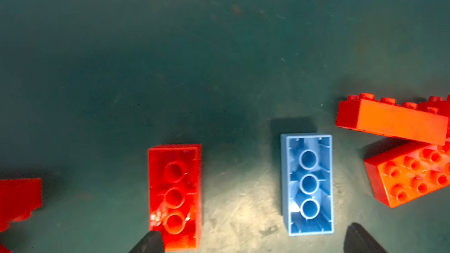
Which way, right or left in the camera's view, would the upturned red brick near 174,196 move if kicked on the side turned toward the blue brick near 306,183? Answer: left
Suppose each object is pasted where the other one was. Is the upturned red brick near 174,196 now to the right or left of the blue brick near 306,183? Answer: right
